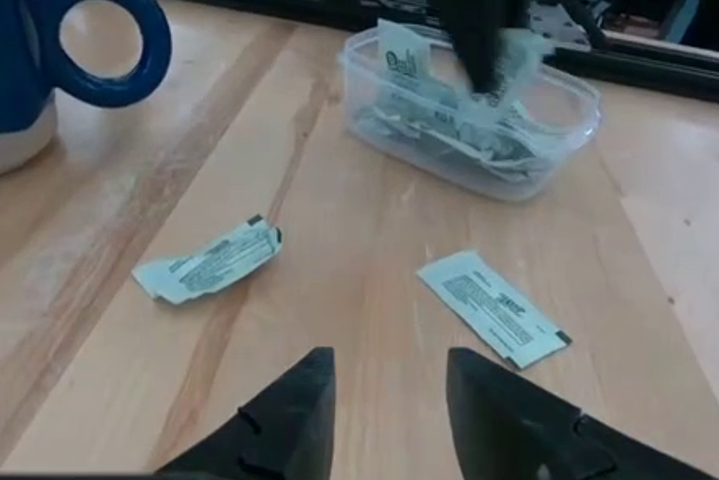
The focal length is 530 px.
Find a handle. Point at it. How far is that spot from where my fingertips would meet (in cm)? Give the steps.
Where the fingertips would meet: pixel (388, 368), depth ≈ 10.9 cm
Handle: pixel (109, 93), depth ≈ 26.5 cm
Ahead = object depth - fingertip depth = 26.5 - 10.9 = 15.6 cm
Right of the fingertips ≈ -12.6 cm
Down from the fingertips ≈ -11.2 cm
Distance = √(ahead² + right² + down²) = √(15.6² + (-12.6)² + (-11.2)²) = 23.0 cm
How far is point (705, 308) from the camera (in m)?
0.243
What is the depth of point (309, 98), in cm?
35.4
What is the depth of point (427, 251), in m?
0.246
